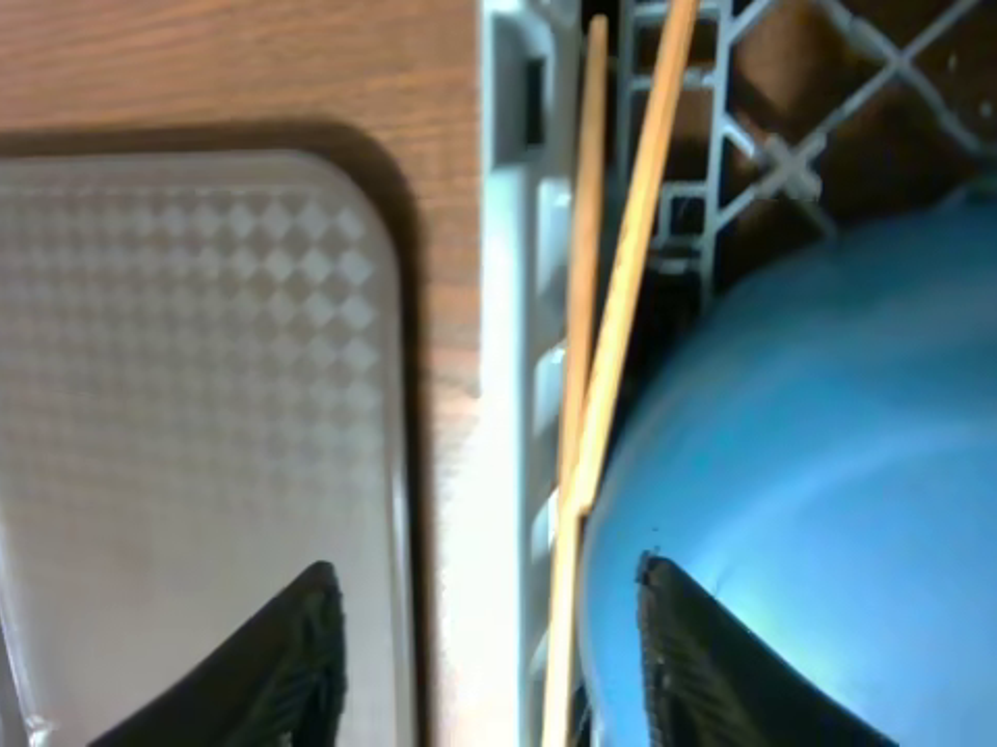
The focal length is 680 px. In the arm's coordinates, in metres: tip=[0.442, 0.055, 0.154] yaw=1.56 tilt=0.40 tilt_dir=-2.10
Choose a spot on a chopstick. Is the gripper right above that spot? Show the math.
Chopstick: pixel (578, 484)
Spot straight below the gripper: (590, 442)
Offset right in the image ≈ -0.002 m
Offset up in the image ≈ -0.011 m
Image right, in the arm's axes = (cos(yaw), sin(yaw)) = (cos(1.56), sin(1.56)) = (0.011, 1.000)
Image up, in the arm's axes = (-sin(yaw), cos(yaw)) = (-1.000, 0.011)
Move = offset right × image right + offset up × image up = -0.002 × (0.011, 1.000) + (-0.011) × (-1.000, 0.011) = (0.011, -0.002) m
Target = tip + move = (0.442, 0.055) + (0.011, -0.002) = (0.453, 0.053) m
Distance to move = √(0.011² + (-0.002)²) = 0.011 m
Lined up (within 0.02 m)? 0.011 < 0.02, so yes
